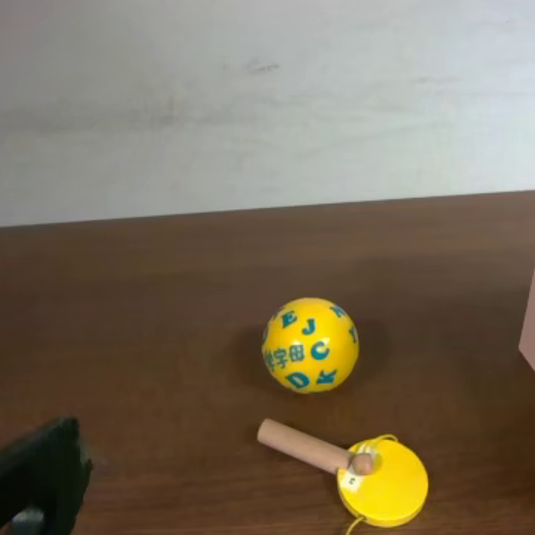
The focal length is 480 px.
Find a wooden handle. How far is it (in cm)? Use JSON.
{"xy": [280, 437], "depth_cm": 28.7}
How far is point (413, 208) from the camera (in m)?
0.596
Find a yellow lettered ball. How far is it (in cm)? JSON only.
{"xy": [309, 347], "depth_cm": 31.8}
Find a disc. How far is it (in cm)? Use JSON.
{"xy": [385, 495], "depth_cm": 25.6}
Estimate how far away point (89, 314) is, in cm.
43.6
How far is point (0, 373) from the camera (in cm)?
37.2
